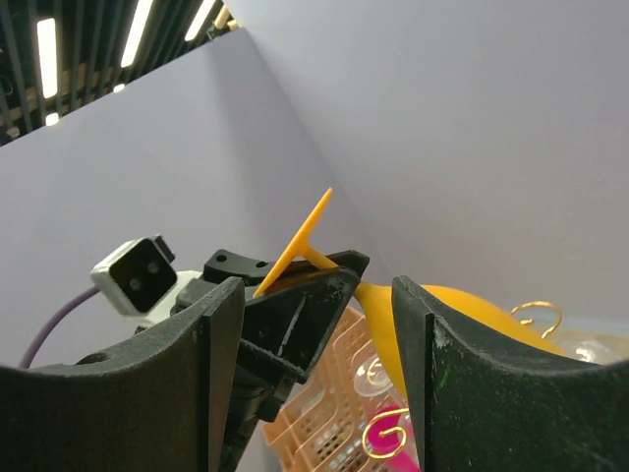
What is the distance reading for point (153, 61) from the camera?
11.833 ft

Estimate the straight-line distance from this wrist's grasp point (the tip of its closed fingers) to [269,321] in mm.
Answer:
99

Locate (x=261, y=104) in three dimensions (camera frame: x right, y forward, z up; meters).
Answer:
(-0.150, 0.979, 0.347)

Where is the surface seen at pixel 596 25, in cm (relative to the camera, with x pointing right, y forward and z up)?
(35.9, 49.8, 28.2)

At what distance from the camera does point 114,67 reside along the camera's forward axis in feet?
11.168

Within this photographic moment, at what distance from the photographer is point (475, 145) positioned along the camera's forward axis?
72.8 centimetres

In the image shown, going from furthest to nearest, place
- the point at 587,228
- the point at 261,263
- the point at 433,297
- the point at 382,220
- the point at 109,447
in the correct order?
the point at 382,220, the point at 587,228, the point at 261,263, the point at 433,297, the point at 109,447

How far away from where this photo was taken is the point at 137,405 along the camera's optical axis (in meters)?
0.063

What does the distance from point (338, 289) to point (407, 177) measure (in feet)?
2.408

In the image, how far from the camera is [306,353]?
0.802 feet

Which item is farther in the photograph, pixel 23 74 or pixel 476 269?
pixel 23 74

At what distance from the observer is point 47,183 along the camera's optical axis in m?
0.773

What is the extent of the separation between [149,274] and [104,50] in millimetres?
3566

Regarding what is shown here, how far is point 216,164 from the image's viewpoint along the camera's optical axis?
3.050ft

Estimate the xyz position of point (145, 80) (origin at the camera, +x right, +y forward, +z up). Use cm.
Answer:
(-39.2, 85.5, 36.0)

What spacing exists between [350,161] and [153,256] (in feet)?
2.578

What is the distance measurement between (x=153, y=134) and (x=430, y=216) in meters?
0.669

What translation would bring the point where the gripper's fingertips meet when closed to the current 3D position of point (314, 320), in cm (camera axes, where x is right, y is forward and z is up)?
(-0.3, 8.2, -3.1)

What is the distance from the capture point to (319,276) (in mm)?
217

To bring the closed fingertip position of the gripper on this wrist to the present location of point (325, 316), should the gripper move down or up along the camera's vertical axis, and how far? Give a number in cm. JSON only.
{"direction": "down", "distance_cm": 2.8}

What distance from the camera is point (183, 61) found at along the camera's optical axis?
890 mm

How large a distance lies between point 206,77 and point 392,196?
0.535m

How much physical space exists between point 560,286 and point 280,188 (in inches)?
26.80

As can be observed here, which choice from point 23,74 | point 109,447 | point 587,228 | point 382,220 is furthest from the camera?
point 23,74

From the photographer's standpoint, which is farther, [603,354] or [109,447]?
[603,354]

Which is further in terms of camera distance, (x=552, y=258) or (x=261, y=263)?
(x=552, y=258)

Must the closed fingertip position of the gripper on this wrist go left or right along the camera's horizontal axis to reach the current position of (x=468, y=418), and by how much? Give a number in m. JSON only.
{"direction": "right", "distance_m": 0.029}
